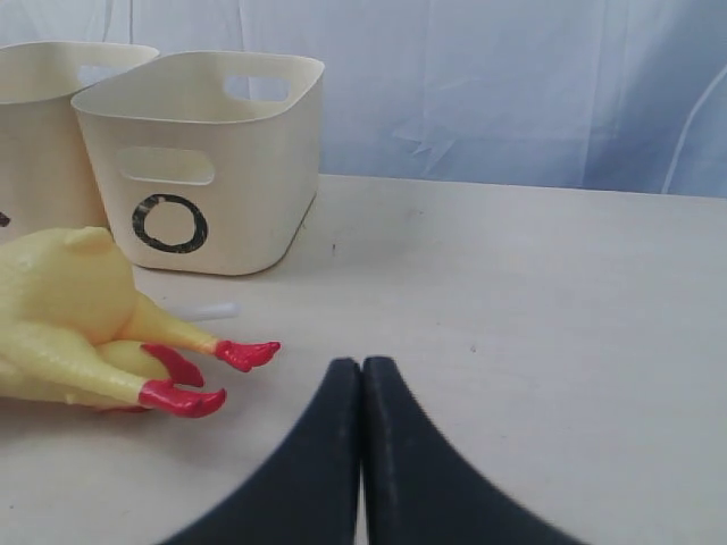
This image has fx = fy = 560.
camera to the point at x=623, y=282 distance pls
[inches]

around 20.1in

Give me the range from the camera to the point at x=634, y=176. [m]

around 0.792m

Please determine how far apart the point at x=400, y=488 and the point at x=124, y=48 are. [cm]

around 68.2cm

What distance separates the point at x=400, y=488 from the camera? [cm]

around 7.0cm

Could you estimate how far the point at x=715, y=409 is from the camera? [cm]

around 37.9cm

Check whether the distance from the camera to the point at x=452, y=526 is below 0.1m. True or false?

true

